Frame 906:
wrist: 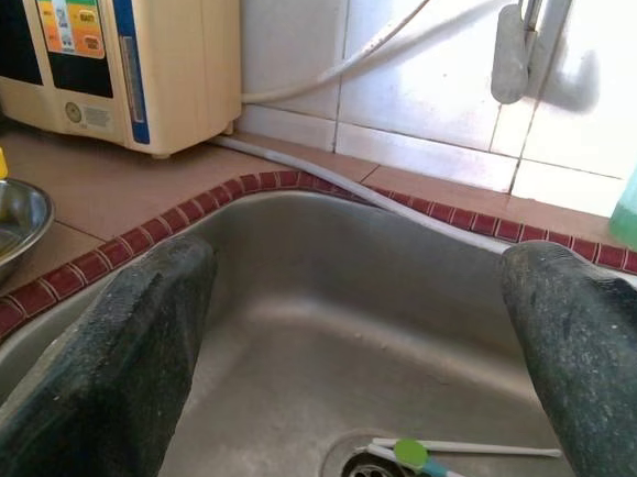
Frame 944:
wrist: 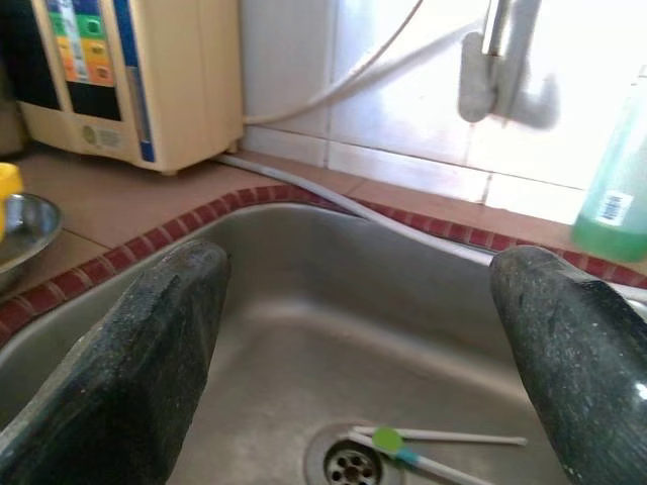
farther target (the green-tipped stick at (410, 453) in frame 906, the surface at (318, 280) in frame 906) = The surface at (318, 280) in frame 906
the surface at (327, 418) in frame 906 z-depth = 38 cm
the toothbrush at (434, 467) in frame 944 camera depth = 34 cm
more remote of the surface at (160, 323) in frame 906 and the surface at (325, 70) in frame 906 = The surface at (325, 70) in frame 906
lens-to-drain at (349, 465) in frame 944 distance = 35 cm
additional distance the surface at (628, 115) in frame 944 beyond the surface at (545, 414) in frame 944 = 24 cm
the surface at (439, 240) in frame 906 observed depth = 38 cm
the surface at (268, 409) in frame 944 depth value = 38 cm
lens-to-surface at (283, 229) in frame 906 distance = 43 cm
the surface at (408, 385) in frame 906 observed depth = 42 cm
